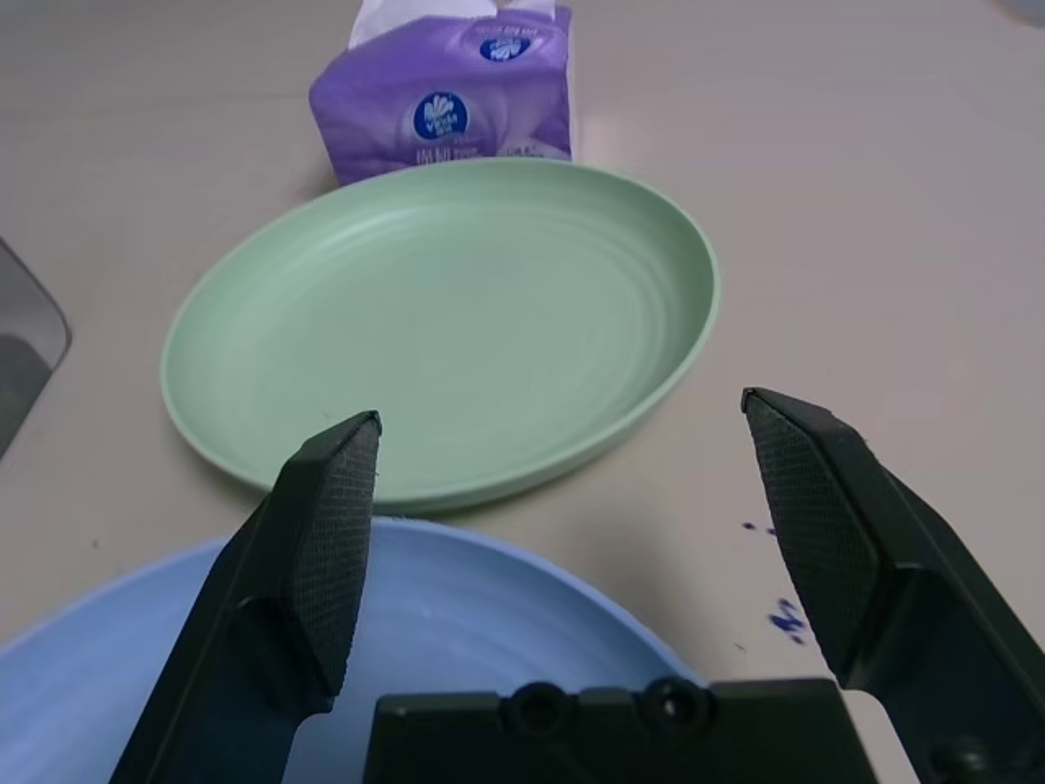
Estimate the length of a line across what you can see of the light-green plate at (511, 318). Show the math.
True span ≈ 17.7 cm
Endpoints: (167, 405), (715, 268)
Apparent span = √((715 − 167)² + (405 − 268)²) = 565 px
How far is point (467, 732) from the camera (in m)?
0.059
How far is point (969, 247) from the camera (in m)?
0.240
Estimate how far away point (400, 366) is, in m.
0.221
